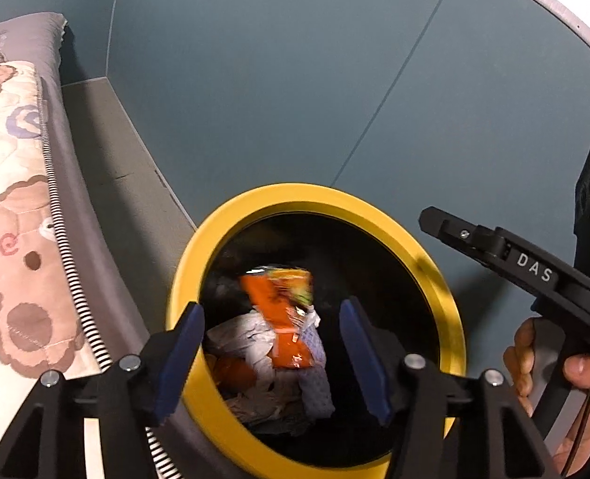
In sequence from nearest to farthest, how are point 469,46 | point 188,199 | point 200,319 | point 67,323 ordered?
point 200,319 → point 67,323 → point 469,46 → point 188,199

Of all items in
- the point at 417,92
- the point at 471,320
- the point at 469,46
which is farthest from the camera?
the point at 471,320

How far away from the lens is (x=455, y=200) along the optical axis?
12.07 inches

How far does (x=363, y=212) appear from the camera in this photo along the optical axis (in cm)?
29.7

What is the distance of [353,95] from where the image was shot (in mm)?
349

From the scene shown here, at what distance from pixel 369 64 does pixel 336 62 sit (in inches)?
2.05

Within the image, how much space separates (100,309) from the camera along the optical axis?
184 millimetres

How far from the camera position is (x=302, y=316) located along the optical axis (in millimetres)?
331

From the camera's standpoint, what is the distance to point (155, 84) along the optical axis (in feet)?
2.434

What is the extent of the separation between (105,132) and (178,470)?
4.004 ft

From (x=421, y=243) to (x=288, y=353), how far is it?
0.220 metres

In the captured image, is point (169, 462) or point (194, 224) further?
point (194, 224)

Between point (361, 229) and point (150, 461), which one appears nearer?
point (150, 461)

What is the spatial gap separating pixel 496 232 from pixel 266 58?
453 millimetres

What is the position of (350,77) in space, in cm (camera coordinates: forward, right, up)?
(34.0, 7.9, 21.7)

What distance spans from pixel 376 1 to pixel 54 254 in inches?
17.49

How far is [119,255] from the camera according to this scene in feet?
2.306

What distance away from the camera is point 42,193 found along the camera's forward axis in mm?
192

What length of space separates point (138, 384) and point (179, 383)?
0.67 inches

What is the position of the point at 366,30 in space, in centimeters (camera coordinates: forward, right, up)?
(29.2, 9.9, 26.7)

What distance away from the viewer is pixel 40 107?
9.95 inches

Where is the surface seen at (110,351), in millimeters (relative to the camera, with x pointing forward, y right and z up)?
(158, -125, -79)

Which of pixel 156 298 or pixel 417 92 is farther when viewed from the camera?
pixel 156 298
